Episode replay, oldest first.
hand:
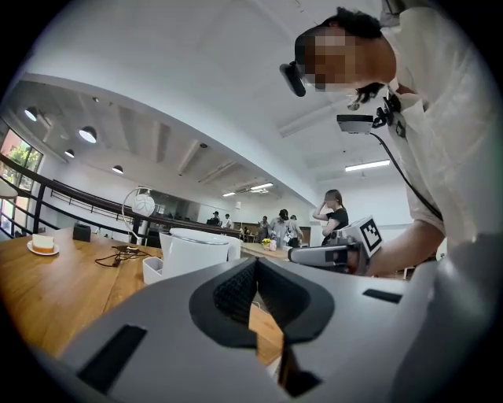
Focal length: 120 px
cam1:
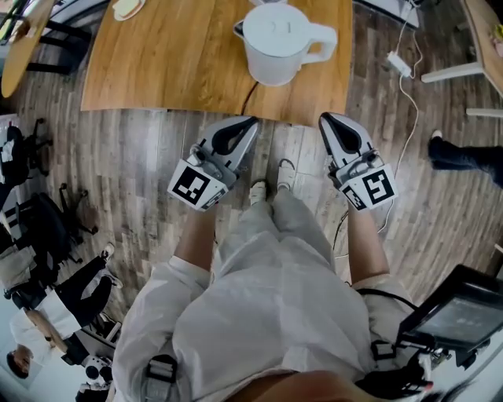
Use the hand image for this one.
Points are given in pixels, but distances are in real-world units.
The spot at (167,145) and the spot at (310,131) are 5.15 metres apart.
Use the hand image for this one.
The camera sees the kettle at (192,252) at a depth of 0.19 metres.
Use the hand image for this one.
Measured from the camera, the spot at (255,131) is 2.27 metres away.
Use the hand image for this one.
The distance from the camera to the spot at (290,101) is 2.05 metres.
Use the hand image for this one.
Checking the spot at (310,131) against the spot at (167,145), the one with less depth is the spot at (310,131).
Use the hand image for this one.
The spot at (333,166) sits 3.54 metres from the camera.
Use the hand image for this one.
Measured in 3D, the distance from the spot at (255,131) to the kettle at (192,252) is 2.61 metres.
